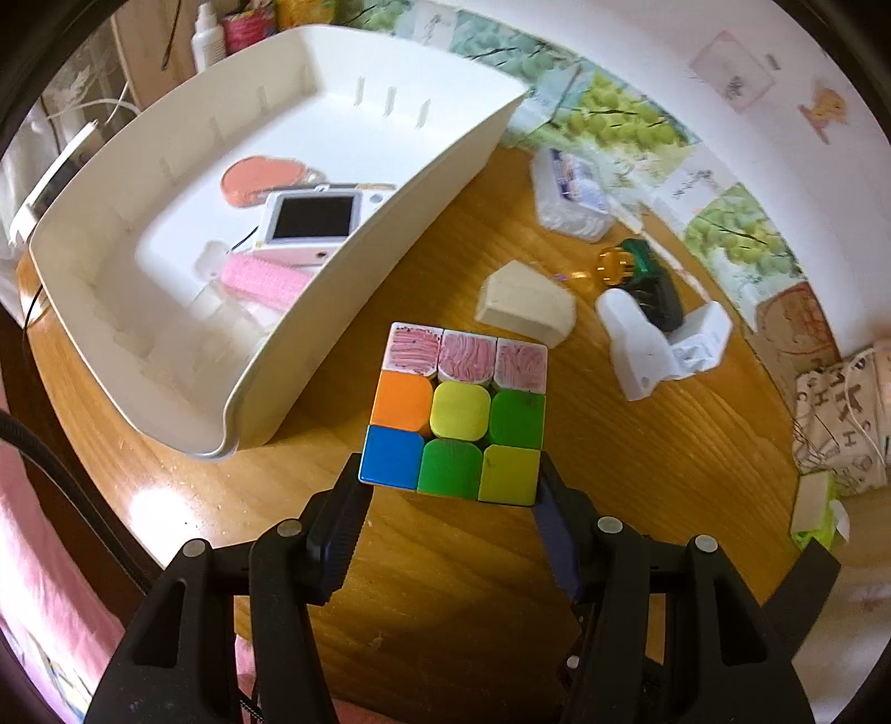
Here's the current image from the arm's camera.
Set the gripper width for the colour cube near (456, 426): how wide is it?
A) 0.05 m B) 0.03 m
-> A)
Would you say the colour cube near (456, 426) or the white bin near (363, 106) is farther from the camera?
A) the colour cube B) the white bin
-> B)
